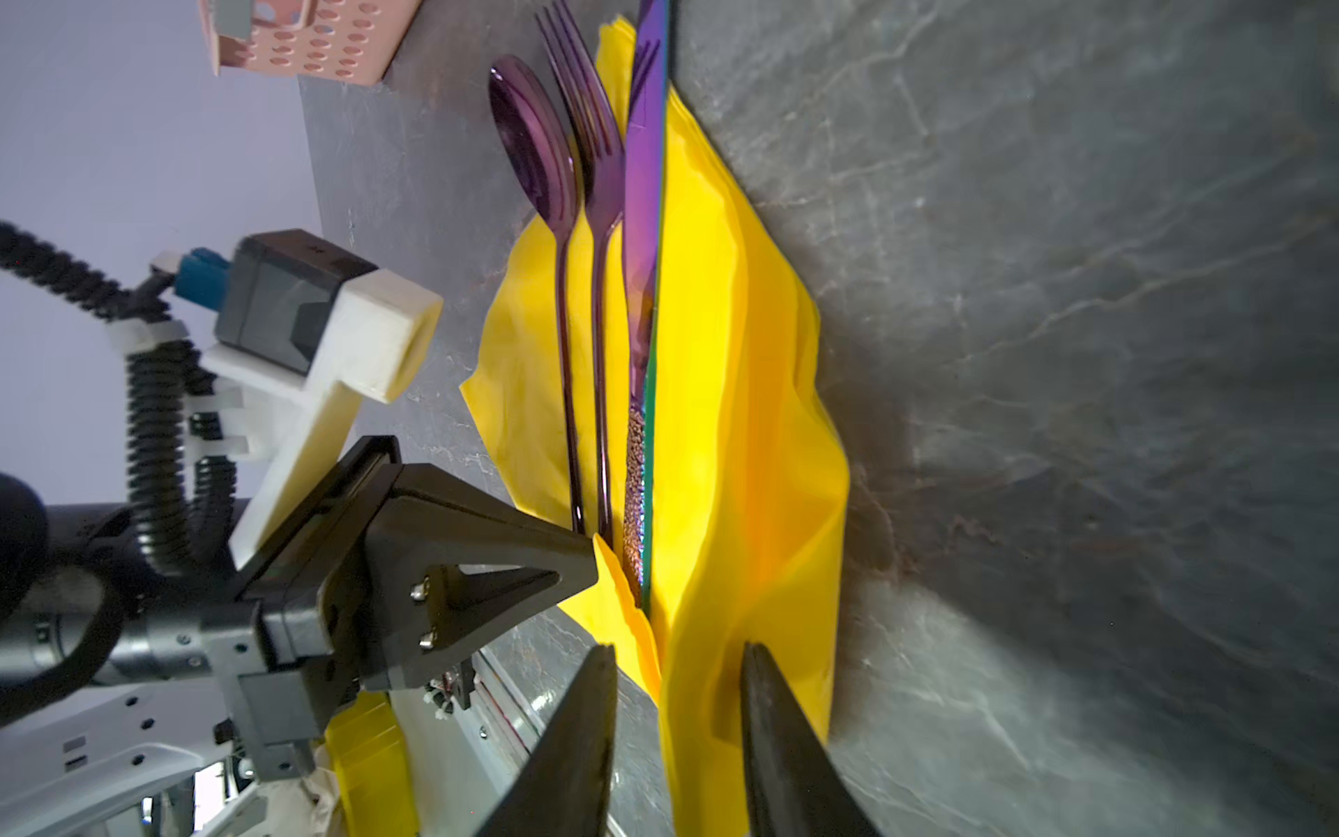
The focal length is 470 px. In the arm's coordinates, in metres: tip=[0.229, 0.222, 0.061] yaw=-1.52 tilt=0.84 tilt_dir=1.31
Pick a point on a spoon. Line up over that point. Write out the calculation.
Spoon: at (532, 132)
Spot straight below the gripper: (681, 662)
Offset right in the image ≈ -0.105 m
Offset up in the image ≈ 0.118 m
Image right, in the arm's axes = (cos(yaw), sin(yaw)) = (cos(-1.52), sin(-1.52)) = (0.051, -0.999)
Image up, in the arm's axes = (-sin(yaw), cos(yaw)) = (0.999, 0.051)
Move = offset right × image right + offset up × image up = -0.105 × (0.051, -0.999) + 0.118 × (0.999, 0.051) = (0.113, 0.111) m
Goal = tip + move = (0.229, 0.222) + (0.113, 0.111) = (0.342, 0.333) m
Length of the move = √(0.113² + 0.111²) = 0.158 m
Lined up to begin with (within 0.02 m)? 0.158 ≥ 0.02, so no
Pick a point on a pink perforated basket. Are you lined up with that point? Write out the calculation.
Pink perforated basket: at (328, 39)
Spot straight below the gripper: (681, 662)
Offset right in the image ≈ -0.286 m
Offset up in the image ≈ 0.192 m
Image right, in the arm's axes = (cos(yaw), sin(yaw)) = (cos(-1.52), sin(-1.52)) = (0.051, -0.999)
Image up, in the arm's axes = (-sin(yaw), cos(yaw)) = (0.999, 0.051)
Move = offset right × image right + offset up × image up = -0.286 × (0.051, -0.999) + 0.192 × (0.999, 0.051) = (0.177, 0.296) m
Goal = tip + move = (0.229, 0.222) + (0.177, 0.296) = (0.406, 0.518) m
Length of the move = √(0.177² + 0.296²) = 0.345 m
Lined up (within 0.02 m)? 0.345 ≥ 0.02, so no
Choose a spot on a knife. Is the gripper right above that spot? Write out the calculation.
Knife: at (644, 169)
Spot straight below the gripper: (681, 662)
Offset right in the image ≈ -0.061 m
Offset up in the image ≈ 0.102 m
Image right, in the arm's axes = (cos(yaw), sin(yaw)) = (cos(-1.52), sin(-1.52)) = (0.051, -0.999)
Image up, in the arm's axes = (-sin(yaw), cos(yaw)) = (0.999, 0.051)
Move = offset right × image right + offset up × image up = -0.061 × (0.051, -0.999) + 0.102 × (0.999, 0.051) = (0.099, 0.066) m
Goal = tip + move = (0.229, 0.222) + (0.099, 0.066) = (0.328, 0.288) m
Length of the move = √(0.099² + 0.066²) = 0.119 m
Lined up (within 0.02 m)? 0.119 ≥ 0.02, so no
